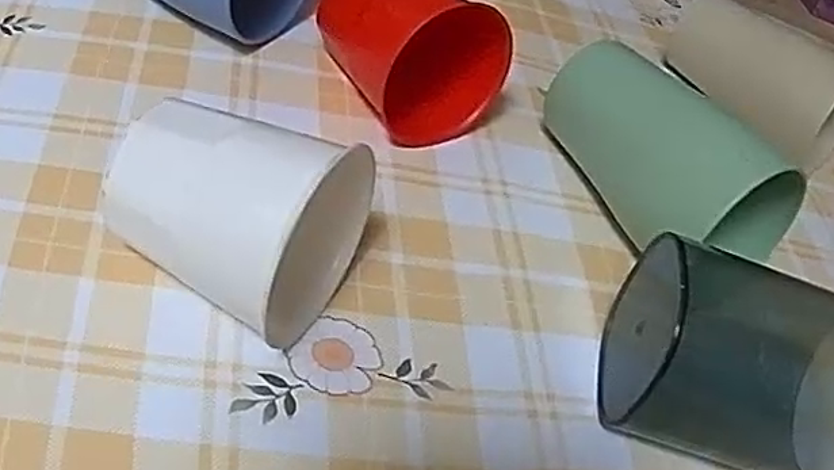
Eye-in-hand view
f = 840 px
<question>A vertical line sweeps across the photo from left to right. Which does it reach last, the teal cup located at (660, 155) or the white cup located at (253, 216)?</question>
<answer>the teal cup</answer>
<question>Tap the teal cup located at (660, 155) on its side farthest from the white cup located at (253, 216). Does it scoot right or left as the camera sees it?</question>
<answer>left</answer>
